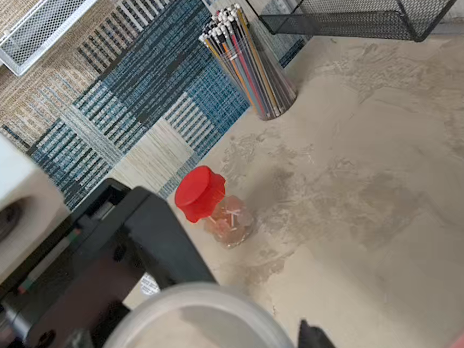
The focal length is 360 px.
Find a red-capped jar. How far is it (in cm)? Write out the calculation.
Pixel: (200, 199)
Opposite edges: (184, 177), (244, 237)
Apparent span = sqrt((244 - 184)^2 + (237 - 177)^2) = 85 px
Real span: about 11.6 cm
Depth = focal length * real span / apparent span = 360 * 11.6 / 85 = 49.1 cm
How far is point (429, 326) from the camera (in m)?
0.300
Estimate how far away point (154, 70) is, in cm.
74.5
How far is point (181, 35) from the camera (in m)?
0.746
